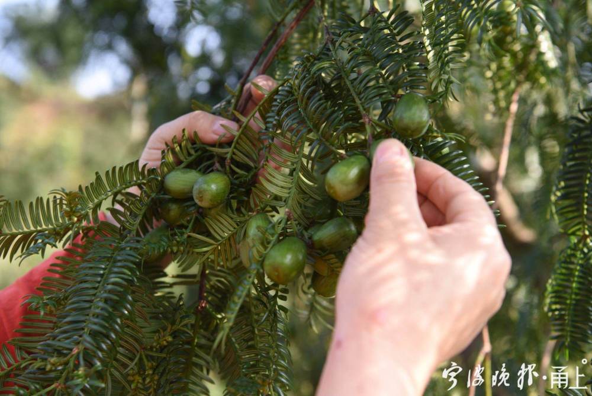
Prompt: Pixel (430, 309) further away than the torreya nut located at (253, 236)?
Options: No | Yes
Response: No

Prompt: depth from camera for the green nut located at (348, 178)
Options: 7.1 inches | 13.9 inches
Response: 13.9 inches

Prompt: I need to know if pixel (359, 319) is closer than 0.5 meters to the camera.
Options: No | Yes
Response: Yes

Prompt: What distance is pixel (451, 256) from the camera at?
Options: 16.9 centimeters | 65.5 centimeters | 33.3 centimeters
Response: 33.3 centimeters

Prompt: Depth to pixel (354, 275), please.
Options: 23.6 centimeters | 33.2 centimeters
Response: 33.2 centimeters

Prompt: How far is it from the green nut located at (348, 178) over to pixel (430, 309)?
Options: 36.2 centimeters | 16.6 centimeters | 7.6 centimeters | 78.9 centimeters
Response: 7.6 centimeters

